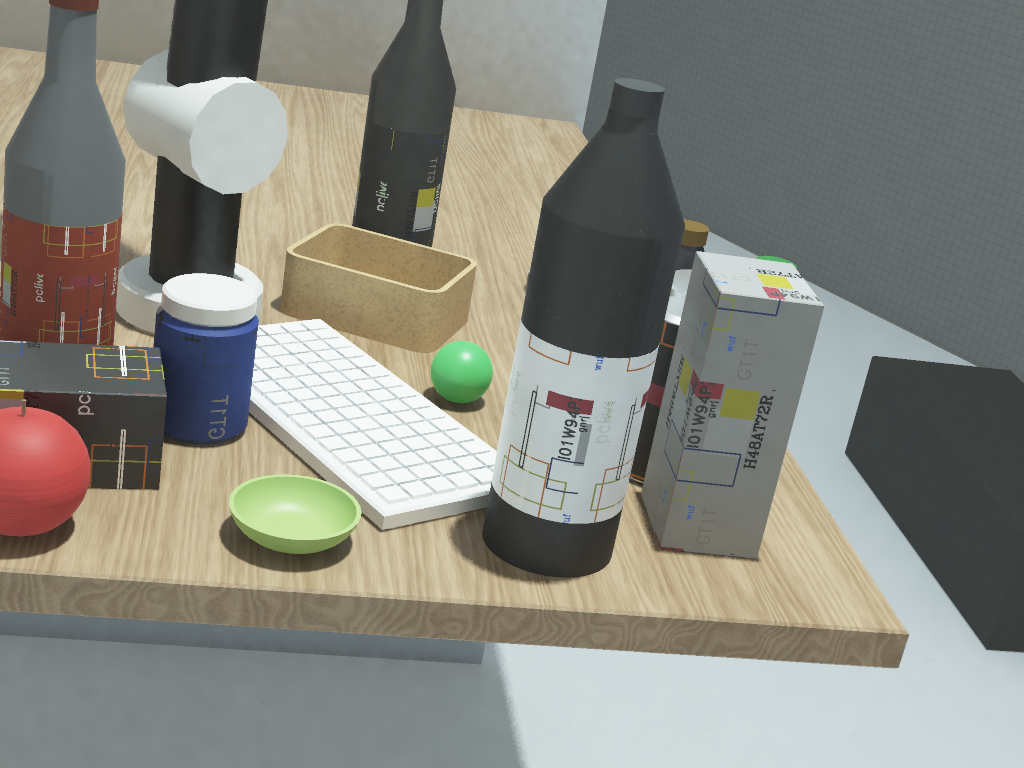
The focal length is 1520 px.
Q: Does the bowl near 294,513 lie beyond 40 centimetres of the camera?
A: yes
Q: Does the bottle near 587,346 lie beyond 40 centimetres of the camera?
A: yes
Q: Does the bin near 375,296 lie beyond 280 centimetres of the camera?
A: no
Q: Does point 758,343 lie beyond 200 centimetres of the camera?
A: no
